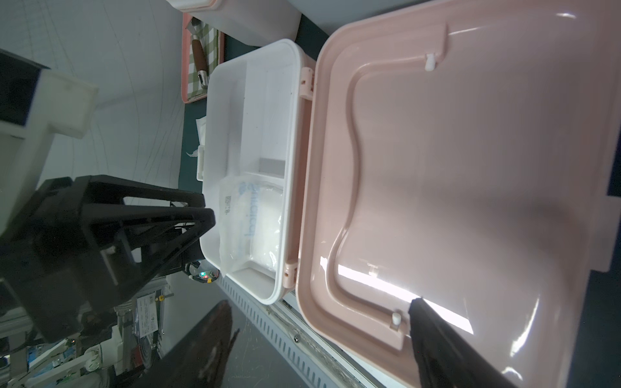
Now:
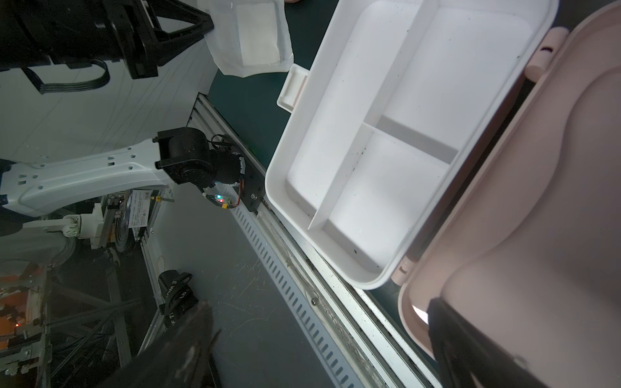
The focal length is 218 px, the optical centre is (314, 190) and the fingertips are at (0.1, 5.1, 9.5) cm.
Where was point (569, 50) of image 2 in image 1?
[326, 75]
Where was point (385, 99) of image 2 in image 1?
[257, 146]
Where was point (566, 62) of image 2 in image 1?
[327, 82]
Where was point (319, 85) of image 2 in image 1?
[216, 153]
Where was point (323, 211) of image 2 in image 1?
[241, 253]
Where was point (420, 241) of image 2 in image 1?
[290, 243]
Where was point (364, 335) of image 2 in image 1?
[342, 353]
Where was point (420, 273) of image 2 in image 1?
[302, 271]
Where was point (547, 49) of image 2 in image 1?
[304, 82]
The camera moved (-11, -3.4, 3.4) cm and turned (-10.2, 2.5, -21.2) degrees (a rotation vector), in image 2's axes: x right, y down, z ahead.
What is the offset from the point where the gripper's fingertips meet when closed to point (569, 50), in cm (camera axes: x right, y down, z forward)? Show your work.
Same point in image 1: (326, 75)
Lens distortion: small
Corrected for the turn = (326, 75) rotated by (10.2, -2.5, 21.2) degrees = (370, 34)
Disparity in x = 370 - 569 = -199 px
Pixels from centre = 370 - 314 = 56 px
Depth = (focal length · move right - pixels from centre · move ahead) / disparity = (218 · (-11) - 56 · 3.4) / (-199) = (-2398 - 190.4) / (-199) = -2588.4 / (-199) = 13.0 cm
Right of the camera ≈ 15.3 cm
Down from the camera ≈ -7.8 cm
From the fingertips = (right, down, depth) - fingertips = (15.3, -7.8, 13.0) - (0.1, 5.1, 9.5) = (15.2, -12.9, 3.5) cm
Between the fingers? no
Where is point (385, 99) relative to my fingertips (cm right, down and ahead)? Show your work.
Same point in image 1: (257, 146)
Lens distortion: small
Corrected for the turn = (257, 146) rotated by (10.2, -2.5, 21.2) degrees = (272, 82)
Disparity in x = 272 - 385 = -113 px
Pixels from centre = 272 - 314 = -42 px
Depth = (focal length · move right - pixels from centre · move ahead) / disparity = (218 · (-11) - (-42) · 3.4) / (-113) = (-2398 - (-142.8)) / (-113) = -2255.2 / (-113) = 20.0 cm
Right of the camera ≈ 6.5 cm
Down from the camera ≈ -7.8 cm
From the fingertips = (right, down, depth) - fingertips = (6.5, -7.8, 20.0) - (0.1, 5.1, 9.5) = (6.4, -12.9, 10.5) cm
Between the fingers? no
